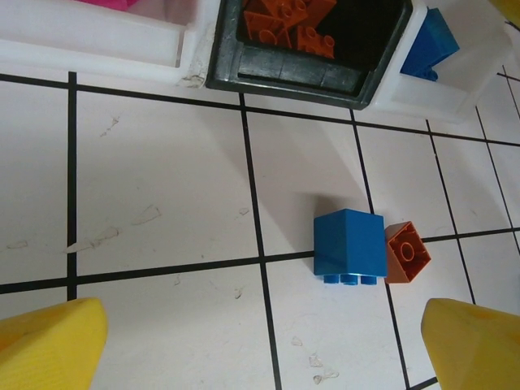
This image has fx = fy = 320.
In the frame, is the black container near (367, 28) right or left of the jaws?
Right
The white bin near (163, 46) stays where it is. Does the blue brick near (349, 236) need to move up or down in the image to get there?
Up
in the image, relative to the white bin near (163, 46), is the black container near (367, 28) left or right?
Right
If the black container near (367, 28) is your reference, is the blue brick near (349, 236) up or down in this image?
Down
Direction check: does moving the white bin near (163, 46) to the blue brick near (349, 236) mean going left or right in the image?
Right
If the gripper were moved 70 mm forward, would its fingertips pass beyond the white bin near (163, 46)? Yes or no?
No
